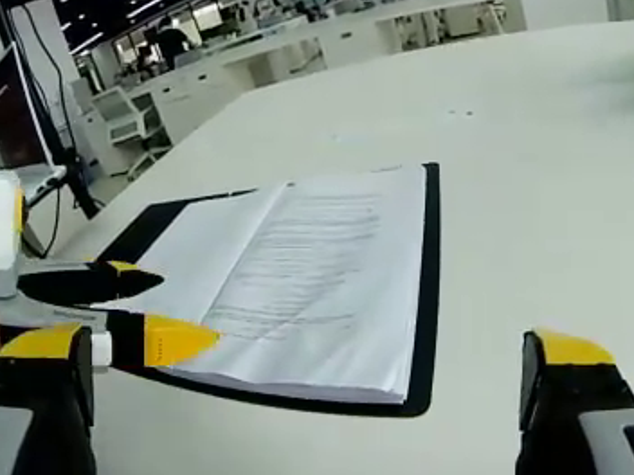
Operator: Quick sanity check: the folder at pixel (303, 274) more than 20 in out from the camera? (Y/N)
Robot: N
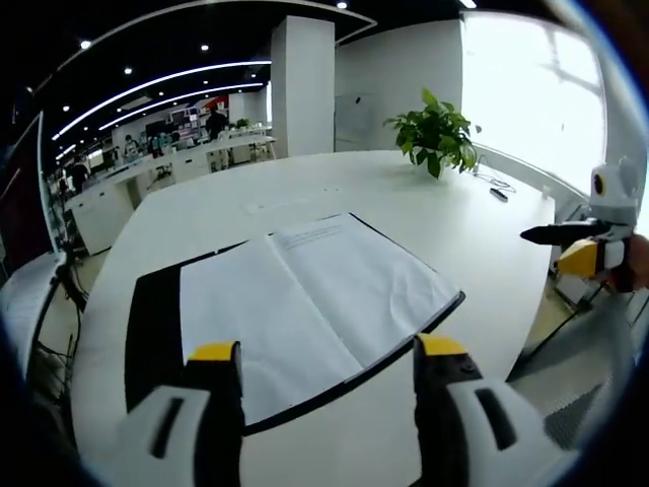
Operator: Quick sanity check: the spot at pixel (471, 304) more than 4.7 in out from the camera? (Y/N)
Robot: Y
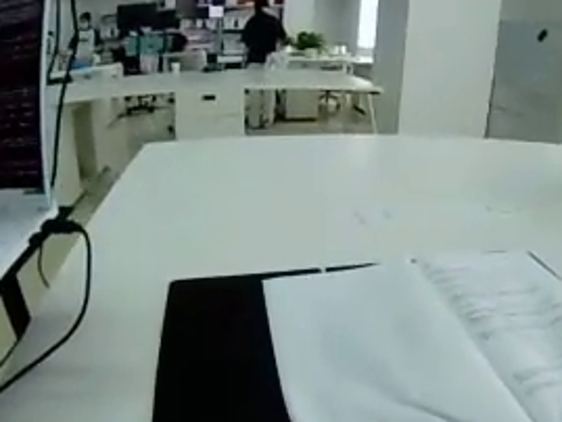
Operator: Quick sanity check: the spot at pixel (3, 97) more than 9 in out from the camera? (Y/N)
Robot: Y
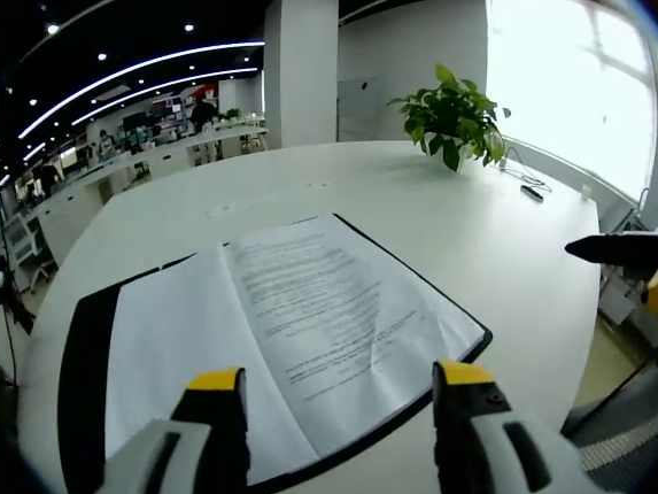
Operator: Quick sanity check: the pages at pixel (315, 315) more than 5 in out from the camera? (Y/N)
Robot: Y
